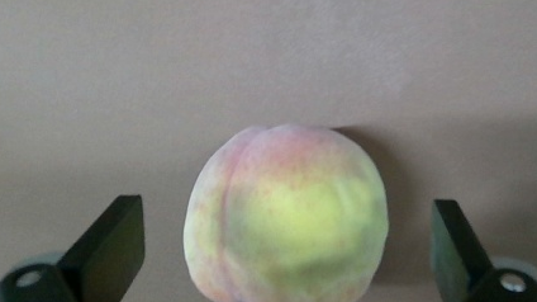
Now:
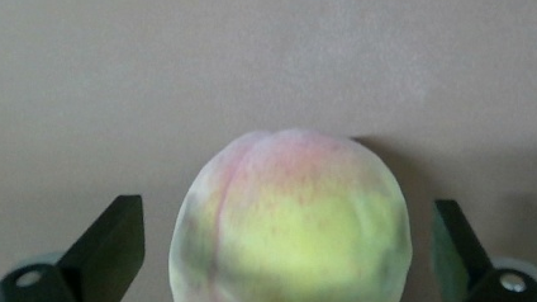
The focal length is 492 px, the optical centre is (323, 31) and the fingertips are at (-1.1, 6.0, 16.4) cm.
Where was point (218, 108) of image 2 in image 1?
[218, 104]
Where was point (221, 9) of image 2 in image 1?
[217, 15]
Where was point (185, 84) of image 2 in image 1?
[187, 83]
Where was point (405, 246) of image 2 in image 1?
[382, 221]
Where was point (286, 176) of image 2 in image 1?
[279, 167]
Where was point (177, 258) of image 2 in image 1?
[191, 236]
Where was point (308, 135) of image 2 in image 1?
[297, 130]
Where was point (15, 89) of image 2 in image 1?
[28, 90]
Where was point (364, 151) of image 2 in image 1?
[346, 142]
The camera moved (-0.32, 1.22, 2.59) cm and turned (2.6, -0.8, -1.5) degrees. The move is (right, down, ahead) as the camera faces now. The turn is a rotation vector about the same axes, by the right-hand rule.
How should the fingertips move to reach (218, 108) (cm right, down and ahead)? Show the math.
Match in image 1: (218, 104)
Lens distortion: small
With the camera's turn undone = (218, 104) rotated by (-2.6, 0.8, 1.5) degrees = (222, 124)
Parallax in y = 124 - 108 = 16 px
Pixels from centre = 124 - 31 = 93 px
Depth = (focal length · move down - pixels from centre · move ahead) / parallax = (492 · 1.22 - 93 · 2.59) / 16 = (600.24 - 240.87) / 16 = 359.37 / 16 = 22.5 cm
Right of the camera = (x - centre x) · depth / focal length = (218 - 323) · 22.5 / 492 = -4.8 cm
Down from the camera = (y - centre y) · depth / focal length = (108 - 31) · 22.5 / 492 = 3.5 cm
Offset = (right, down, depth) - fingertips = (-4.8, 3.5, 22.5) - (-1.1, 6.0, 16.4) = (-3.7, -2.5, 6.1) cm
Would closing now pinch that exact spot? no
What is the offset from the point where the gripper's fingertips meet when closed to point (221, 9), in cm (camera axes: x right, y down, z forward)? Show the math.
Match in image 1: (217, 15)
Lens distortion: small
With the camera's turn undone = (217, 15) rotated by (-2.6, 0.8, 1.5) degrees = (224, 35)
Parallax in y = 35 - 9 = 26 px
Pixels from centre = 35 - 31 = 4 px
Depth = (focal length · move down - pixels from centre · move ahead) / parallax = (492 · 1.22 - 4 · 2.59) / 26 = (600.24 - 10.36) / 26 = 589.88 / 26 = 22.7 cm
Right of the camera = (x - centre x) · depth / focal length = (221 - 323) · 22.7 / 492 = -4.7 cm
Down from the camera = (y - centre y) · depth / focal length = (9 - 31) · 22.7 / 492 = -1.0 cm
Offset = (right, down, depth) - fingertips = (-4.7, -1.0, 22.7) - (-1.1, 6.0, 16.4) = (-3.6, -7.0, 6.3) cm
Would closing now pinch that exact spot? no
